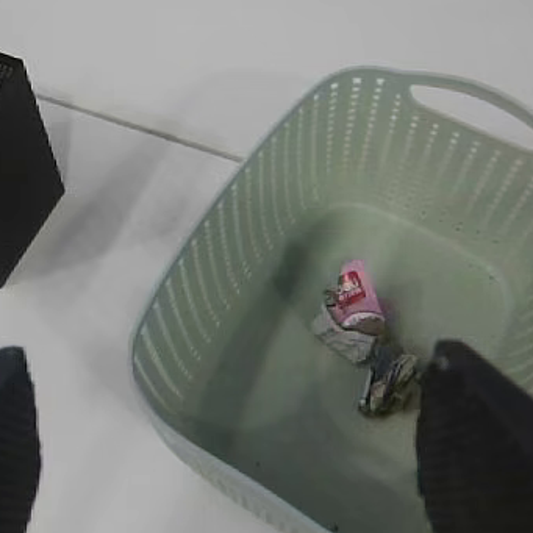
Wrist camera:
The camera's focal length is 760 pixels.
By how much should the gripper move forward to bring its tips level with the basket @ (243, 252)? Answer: 24.1 cm
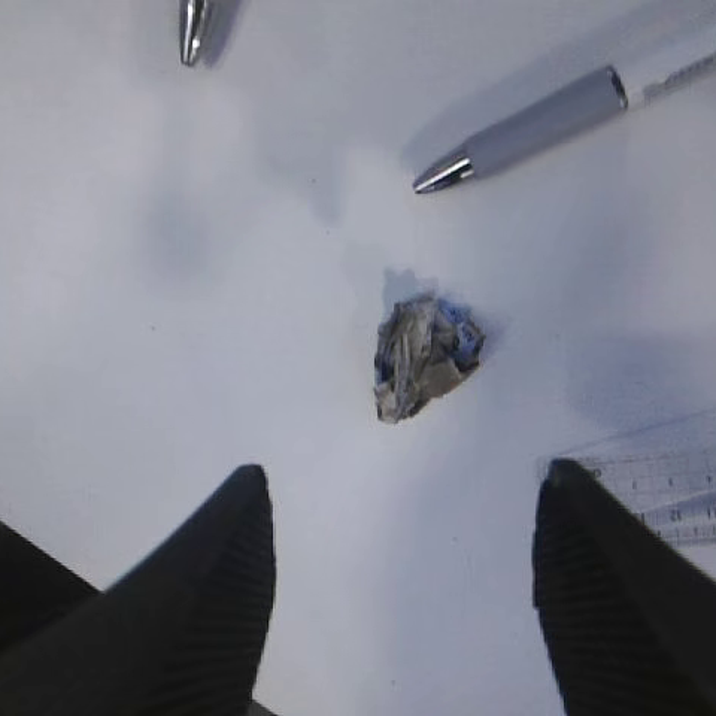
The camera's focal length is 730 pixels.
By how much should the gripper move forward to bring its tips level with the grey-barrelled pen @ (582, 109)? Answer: 8.5 cm
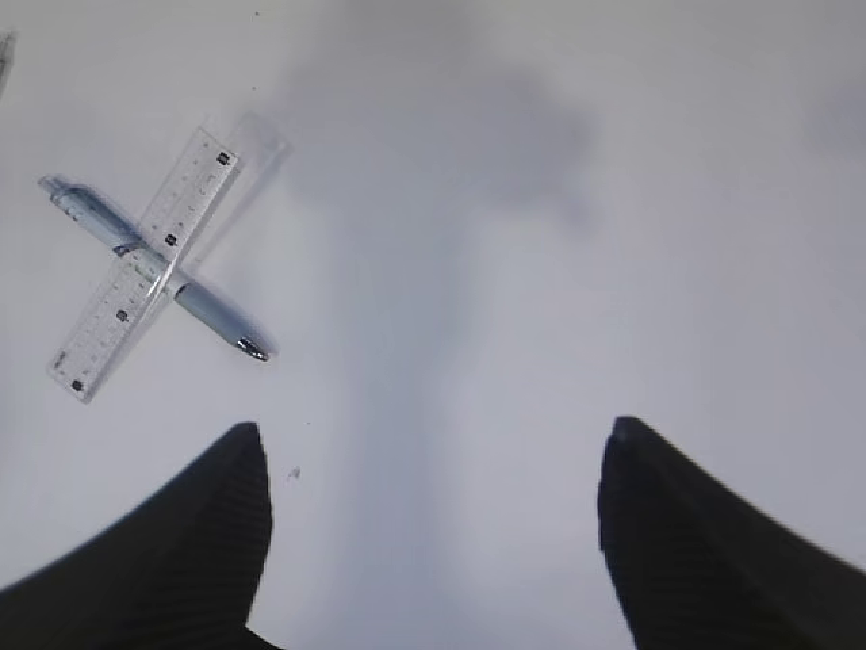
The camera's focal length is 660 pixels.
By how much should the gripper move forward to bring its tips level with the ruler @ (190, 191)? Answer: 22.0 cm
